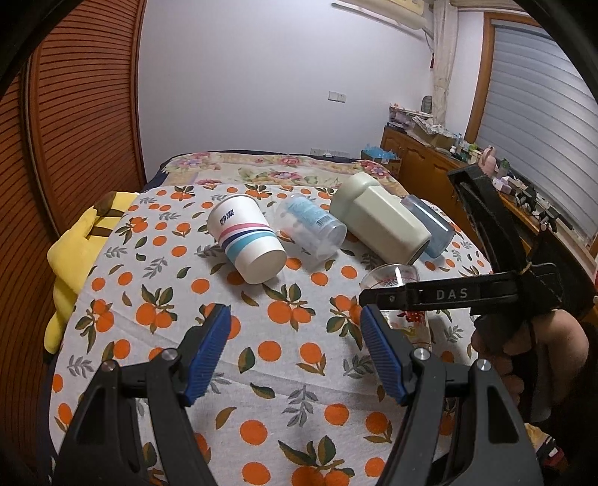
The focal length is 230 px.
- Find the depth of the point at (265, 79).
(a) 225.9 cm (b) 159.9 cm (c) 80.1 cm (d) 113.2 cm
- b
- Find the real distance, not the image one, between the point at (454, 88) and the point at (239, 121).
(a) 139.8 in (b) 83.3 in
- b
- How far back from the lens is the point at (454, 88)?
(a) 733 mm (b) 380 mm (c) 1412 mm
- c
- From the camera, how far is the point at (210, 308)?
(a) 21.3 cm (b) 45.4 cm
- a
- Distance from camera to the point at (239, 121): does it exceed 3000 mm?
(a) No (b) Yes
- a
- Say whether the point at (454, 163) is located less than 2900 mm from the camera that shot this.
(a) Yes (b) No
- a
